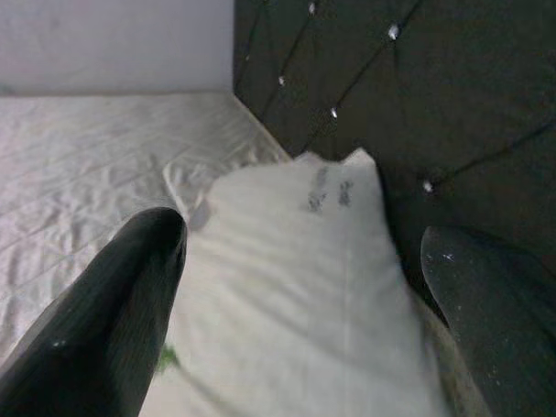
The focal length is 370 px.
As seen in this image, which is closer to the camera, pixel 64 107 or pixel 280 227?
pixel 280 227

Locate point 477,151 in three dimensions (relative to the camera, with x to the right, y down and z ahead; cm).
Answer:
(25.4, -7.2, 46.9)

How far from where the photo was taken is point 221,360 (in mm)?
318

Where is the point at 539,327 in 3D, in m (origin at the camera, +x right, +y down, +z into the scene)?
(0.043, 0.020, 0.061)

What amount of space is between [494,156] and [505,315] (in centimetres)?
44.8

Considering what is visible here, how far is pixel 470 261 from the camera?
0.080 meters

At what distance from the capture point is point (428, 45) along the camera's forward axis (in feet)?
1.697

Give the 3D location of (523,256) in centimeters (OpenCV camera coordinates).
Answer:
(5.0, 1.0, 7.5)

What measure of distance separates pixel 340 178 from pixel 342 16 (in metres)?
0.326

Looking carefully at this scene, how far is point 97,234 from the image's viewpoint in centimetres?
65.5

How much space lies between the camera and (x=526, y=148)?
41.2cm

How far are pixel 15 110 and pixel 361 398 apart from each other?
117.0 cm

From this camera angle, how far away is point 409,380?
1.031 ft

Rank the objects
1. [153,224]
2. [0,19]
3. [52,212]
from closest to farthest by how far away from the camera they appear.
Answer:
1. [153,224]
2. [52,212]
3. [0,19]

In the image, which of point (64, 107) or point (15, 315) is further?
point (64, 107)

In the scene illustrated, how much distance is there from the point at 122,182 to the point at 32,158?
231mm

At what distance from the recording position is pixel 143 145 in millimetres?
943

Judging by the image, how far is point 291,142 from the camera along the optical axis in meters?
0.954

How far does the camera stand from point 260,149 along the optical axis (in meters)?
0.991

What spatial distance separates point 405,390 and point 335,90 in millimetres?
581

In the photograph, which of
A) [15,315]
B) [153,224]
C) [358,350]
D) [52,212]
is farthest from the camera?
[52,212]

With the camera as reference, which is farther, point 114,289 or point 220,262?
point 220,262

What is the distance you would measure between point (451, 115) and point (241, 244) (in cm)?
33.0
